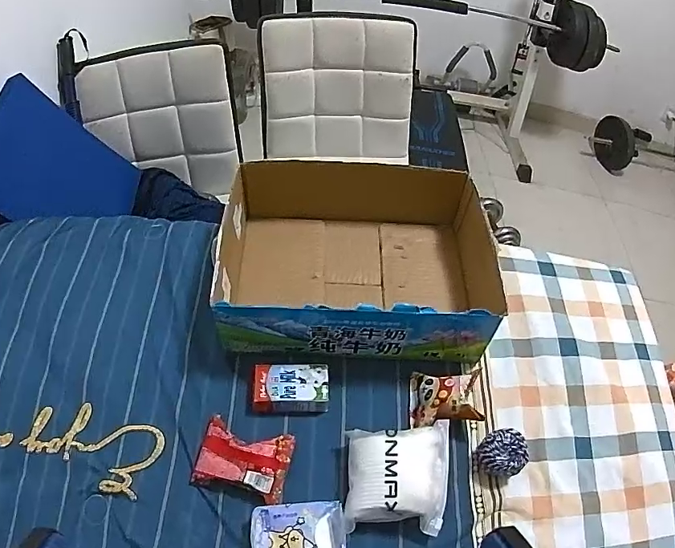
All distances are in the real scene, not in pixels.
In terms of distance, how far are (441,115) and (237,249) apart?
1583 mm

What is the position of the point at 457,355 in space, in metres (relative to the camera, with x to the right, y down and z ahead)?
(0.153, 0.098, 0.609)

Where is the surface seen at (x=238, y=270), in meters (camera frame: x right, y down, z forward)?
(-0.136, -0.006, 0.679)

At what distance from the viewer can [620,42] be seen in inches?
80.12

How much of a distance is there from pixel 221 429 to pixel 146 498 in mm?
119

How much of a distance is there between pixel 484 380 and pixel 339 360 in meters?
0.191

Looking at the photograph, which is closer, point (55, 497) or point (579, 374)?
point (55, 497)

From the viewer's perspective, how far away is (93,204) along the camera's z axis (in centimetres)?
97.0

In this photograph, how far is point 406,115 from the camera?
131.1cm

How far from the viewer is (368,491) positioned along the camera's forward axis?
46.8 centimetres

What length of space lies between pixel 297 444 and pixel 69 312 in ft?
1.225

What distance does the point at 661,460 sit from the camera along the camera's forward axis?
53.8cm

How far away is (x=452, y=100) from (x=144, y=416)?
1981 millimetres

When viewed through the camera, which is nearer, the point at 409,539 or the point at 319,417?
the point at 409,539

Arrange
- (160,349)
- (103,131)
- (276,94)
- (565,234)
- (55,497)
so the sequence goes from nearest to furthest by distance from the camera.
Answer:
(55,497) → (160,349) → (103,131) → (276,94) → (565,234)

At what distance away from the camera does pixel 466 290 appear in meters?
0.693

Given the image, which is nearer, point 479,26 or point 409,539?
point 409,539

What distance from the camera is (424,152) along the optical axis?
6.059 ft

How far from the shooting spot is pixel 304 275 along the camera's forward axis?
0.694 meters

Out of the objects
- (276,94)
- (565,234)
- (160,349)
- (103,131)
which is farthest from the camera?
(565,234)

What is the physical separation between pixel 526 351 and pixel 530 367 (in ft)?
0.080

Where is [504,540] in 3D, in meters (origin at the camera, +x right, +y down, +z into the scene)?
(0.041, 0.058, 0.097)

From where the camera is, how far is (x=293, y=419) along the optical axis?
55.9 centimetres
